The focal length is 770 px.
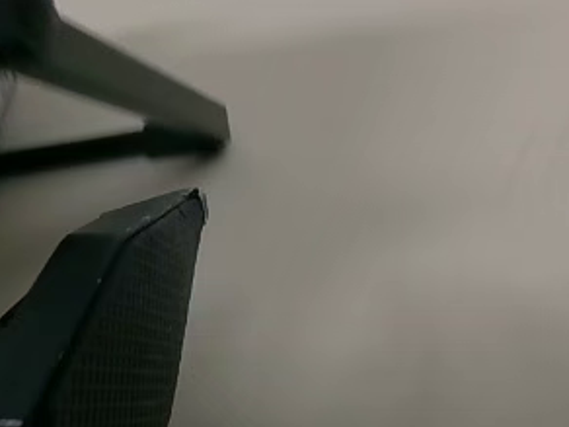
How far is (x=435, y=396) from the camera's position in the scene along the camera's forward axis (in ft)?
0.44

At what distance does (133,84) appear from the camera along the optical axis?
14.8 cm

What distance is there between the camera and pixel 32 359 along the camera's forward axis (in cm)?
6.7

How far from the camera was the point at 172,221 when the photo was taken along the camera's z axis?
0.306 ft

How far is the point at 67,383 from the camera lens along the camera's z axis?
6.6cm

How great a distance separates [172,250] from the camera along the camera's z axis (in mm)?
93

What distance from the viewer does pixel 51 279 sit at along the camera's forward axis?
0.08 metres
